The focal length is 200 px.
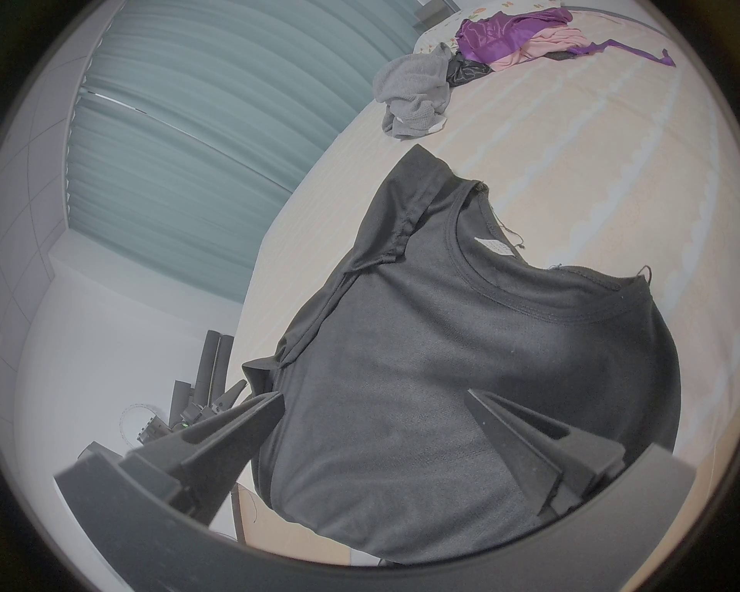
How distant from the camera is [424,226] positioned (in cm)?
20.9

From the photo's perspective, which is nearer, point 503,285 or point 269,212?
point 503,285

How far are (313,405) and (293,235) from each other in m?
0.561

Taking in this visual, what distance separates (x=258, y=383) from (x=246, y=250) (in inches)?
71.19

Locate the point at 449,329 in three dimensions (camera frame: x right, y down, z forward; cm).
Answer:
(6.2, 2.6, 14.9)

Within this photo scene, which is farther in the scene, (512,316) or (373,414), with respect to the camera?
(373,414)

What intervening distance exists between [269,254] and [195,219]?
125.4 cm

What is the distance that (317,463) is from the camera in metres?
0.191

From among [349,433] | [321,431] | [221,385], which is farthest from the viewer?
[221,385]

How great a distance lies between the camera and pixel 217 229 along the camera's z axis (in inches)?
58.17

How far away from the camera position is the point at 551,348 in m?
0.094

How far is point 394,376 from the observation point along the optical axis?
0.562 ft

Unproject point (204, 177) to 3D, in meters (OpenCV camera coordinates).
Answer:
(-1.267, -0.914, 1.114)

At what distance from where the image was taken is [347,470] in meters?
0.159

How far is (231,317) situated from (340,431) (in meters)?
2.559

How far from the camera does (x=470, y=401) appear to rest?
0.085 metres

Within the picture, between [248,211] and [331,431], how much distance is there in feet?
5.902

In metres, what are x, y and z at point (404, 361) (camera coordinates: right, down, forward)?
(0.031, 0.057, 0.169)

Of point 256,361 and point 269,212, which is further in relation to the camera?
point 269,212

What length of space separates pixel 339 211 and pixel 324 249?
94 millimetres

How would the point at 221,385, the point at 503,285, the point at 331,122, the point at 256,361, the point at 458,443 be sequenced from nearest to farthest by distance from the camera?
the point at 458,443 < the point at 503,285 < the point at 256,361 < the point at 331,122 < the point at 221,385

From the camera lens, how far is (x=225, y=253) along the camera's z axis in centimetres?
168.8

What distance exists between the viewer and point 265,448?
0.914 feet
